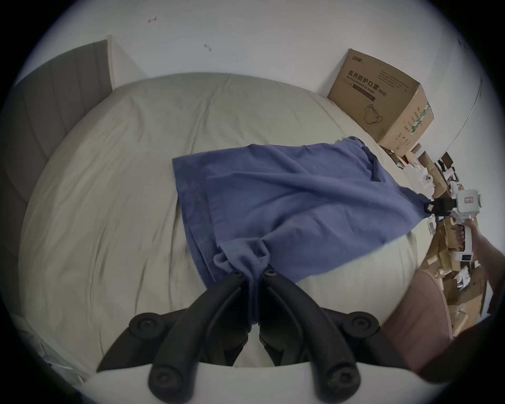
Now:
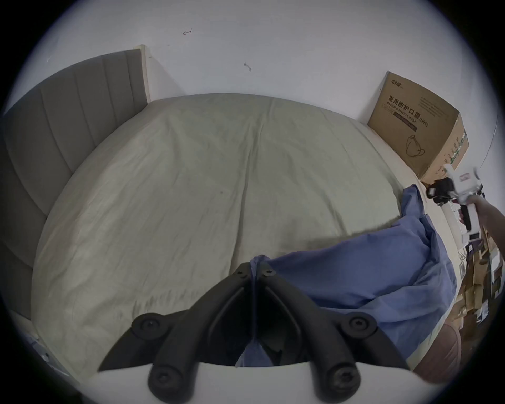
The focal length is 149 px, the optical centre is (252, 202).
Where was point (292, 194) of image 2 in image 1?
[235, 140]
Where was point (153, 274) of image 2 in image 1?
[119, 208]
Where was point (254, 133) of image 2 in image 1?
[208, 101]
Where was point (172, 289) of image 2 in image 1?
[134, 216]
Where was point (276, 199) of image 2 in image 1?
[220, 144]
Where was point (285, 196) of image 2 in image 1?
[229, 142]
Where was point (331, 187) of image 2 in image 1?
[273, 137]
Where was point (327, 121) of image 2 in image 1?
[282, 92]
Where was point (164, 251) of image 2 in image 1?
[129, 189]
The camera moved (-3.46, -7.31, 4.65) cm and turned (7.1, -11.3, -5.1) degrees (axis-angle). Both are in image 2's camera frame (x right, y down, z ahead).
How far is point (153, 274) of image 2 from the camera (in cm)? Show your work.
Same point in image 1: (119, 208)
Lens distortion: too large to triangulate
Depth: about 14.4 cm
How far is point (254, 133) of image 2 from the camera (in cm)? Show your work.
Same point in image 1: (208, 101)
Lens distortion: too large to triangulate
Depth: about 37.3 cm
